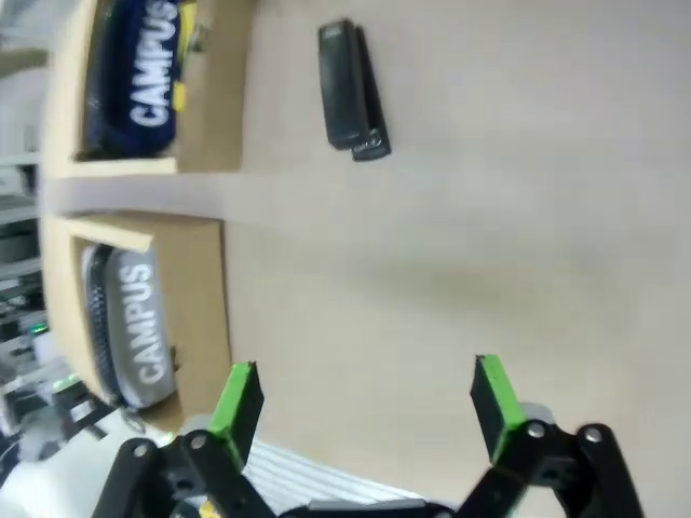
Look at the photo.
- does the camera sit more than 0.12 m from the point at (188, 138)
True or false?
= true
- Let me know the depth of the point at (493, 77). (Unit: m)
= 0.270
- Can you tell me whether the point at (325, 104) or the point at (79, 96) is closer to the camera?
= point at (325, 104)
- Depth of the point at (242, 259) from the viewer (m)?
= 0.398
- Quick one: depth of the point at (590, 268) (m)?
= 0.274
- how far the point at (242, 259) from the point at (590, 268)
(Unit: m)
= 0.332
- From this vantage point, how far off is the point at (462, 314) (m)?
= 0.324
